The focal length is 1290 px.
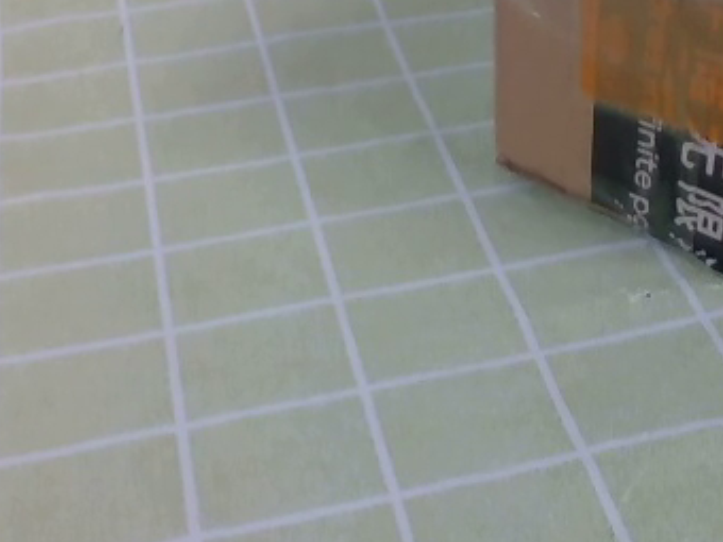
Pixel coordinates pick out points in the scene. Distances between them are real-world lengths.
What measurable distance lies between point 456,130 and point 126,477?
0.177 meters

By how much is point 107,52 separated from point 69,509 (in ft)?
0.768

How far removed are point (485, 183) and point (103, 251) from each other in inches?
4.72

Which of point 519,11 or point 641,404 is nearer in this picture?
point 641,404

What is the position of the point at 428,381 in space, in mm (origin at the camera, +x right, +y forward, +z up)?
(18, 341, -29)

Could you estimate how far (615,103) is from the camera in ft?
1.188

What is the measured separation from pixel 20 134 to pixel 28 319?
10.5 cm

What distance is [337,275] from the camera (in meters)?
0.382

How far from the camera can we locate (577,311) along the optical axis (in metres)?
0.359

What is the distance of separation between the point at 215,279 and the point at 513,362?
3.78 inches

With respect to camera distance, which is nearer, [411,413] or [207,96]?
[411,413]

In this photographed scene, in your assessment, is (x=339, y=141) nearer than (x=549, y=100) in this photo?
No

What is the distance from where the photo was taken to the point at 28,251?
0.405 meters

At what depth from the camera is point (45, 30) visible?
52.1cm

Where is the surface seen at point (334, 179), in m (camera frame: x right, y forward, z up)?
(-0.008, 0.423, 0.029)

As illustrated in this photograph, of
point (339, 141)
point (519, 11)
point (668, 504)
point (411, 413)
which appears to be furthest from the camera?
point (339, 141)

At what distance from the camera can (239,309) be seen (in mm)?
373

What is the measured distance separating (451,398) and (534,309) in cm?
4.3

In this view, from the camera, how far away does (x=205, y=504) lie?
12.37 inches

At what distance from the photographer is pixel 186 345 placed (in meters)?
0.362

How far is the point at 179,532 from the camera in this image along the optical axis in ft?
1.009

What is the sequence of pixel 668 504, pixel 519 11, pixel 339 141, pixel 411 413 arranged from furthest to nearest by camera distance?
pixel 339 141
pixel 519 11
pixel 411 413
pixel 668 504

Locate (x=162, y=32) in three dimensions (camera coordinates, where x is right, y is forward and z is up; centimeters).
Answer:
(-7.5, 51.3, 9.1)
